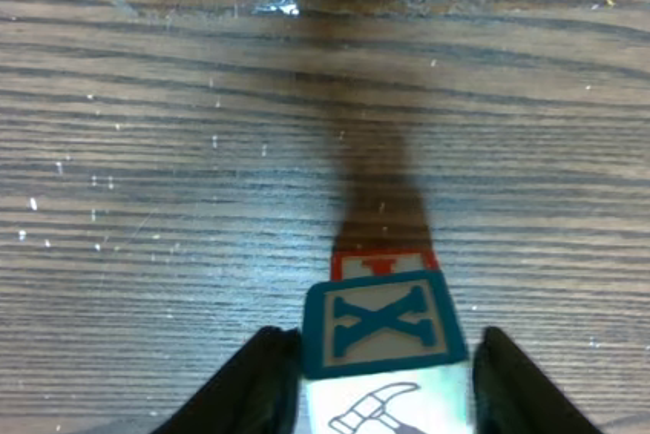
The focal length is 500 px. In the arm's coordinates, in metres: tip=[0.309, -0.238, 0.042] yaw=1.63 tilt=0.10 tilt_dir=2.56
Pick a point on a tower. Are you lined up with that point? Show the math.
Tower: at (384, 324)
Going straight down, the gripper lands at: (364, 355)
Error right in the picture ≈ 0.004 m
Error up in the picture ≈ 0.004 m
Picture right, in the arm's axes = (cos(yaw), sin(yaw)) = (cos(1.63), sin(1.63)) = (-0.059, 0.998)
Picture up, in the arm's axes = (-sin(yaw), cos(yaw)) = (-0.998, -0.059)
Move = error right × picture right + error up × picture up = 0.004 × (-0.059, 0.998) + 0.004 × (-0.998, -0.059) = (-0.004, 0.004) m
Goal = tip + move = (0.309, -0.238) + (-0.004, 0.004) = (0.305, -0.234) m
Length of the move = √((-0.004)² + 0.004²) = 0.006 m
Lined up (within 0.02 m)? 0.006 < 0.02, so yes
